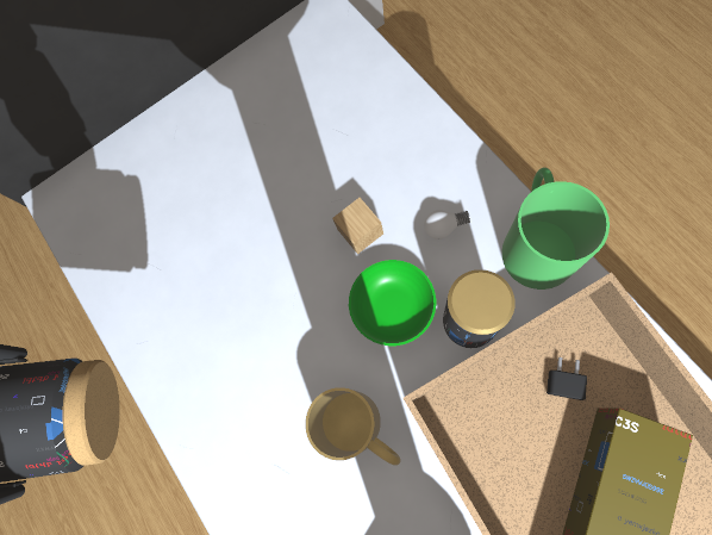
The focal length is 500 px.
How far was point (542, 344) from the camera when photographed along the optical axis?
593 millimetres

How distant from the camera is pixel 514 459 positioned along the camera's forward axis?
0.563m

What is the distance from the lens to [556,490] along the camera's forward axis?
549 millimetres

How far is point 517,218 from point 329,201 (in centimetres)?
25.8

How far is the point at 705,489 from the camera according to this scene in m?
0.532

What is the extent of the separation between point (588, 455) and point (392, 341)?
0.245 m

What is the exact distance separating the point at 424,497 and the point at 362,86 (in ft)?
1.793

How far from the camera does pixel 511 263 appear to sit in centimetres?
59.5

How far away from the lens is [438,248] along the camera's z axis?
2.113 feet

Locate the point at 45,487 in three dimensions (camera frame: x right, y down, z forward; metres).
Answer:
(-0.893, 0.634, 1.453)

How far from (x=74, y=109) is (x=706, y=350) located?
1529mm

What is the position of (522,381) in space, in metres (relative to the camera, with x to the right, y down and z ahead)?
(0.194, 0.133, 0.584)

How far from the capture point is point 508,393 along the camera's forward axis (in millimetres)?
583

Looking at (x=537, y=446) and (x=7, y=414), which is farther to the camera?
(x=537, y=446)

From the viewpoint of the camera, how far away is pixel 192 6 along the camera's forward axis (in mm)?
671

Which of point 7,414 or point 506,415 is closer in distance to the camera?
point 7,414

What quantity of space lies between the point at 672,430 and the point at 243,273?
516 millimetres

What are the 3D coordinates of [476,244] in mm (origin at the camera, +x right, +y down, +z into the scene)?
(154, -29, 639)

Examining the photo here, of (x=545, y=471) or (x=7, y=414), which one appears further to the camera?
(x=545, y=471)

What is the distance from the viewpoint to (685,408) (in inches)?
20.91

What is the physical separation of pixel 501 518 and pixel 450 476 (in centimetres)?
10.5
